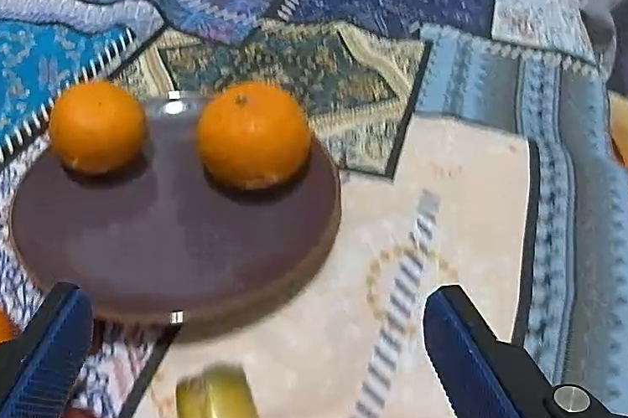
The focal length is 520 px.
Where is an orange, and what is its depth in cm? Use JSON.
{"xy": [253, 139], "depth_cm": 28.6}
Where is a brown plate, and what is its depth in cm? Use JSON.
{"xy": [160, 245], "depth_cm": 28.6}
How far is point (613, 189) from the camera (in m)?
0.293
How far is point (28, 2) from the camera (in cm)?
51.2
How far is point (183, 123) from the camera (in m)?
0.354
